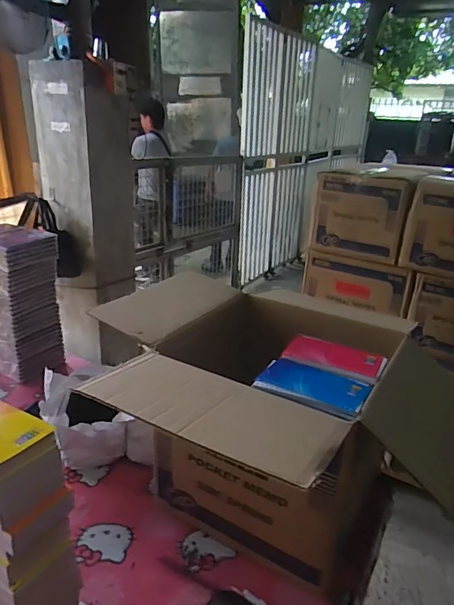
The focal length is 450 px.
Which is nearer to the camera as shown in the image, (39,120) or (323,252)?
(323,252)

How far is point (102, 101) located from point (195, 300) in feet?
4.854

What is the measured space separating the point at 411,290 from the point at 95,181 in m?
1.420

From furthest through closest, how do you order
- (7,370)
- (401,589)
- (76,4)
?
(76,4) > (401,589) > (7,370)

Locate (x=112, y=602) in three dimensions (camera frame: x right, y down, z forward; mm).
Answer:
(-151, 396, 591)

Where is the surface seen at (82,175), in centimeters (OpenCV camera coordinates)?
(-64.3, -56.5, 200.0)

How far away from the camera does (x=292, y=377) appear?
0.589 m

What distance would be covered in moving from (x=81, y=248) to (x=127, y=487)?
1534 mm

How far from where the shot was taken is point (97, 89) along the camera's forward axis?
72.85 inches

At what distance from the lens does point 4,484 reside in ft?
1.459

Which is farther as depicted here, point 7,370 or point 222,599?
point 7,370

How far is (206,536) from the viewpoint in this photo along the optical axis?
0.681m

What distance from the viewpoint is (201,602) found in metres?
0.601

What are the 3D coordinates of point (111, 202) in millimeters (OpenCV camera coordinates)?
(-554, -476, 2140)

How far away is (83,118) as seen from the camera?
1885mm

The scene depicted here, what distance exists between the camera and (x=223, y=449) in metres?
0.434

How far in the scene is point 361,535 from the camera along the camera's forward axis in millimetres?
669

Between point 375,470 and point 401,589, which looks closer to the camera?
point 375,470

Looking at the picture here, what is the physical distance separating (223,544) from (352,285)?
4.377 feet

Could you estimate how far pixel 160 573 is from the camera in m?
0.634

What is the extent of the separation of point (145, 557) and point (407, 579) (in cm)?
134.3

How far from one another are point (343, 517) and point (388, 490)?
0.283 m

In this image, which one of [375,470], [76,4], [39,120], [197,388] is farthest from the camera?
[39,120]
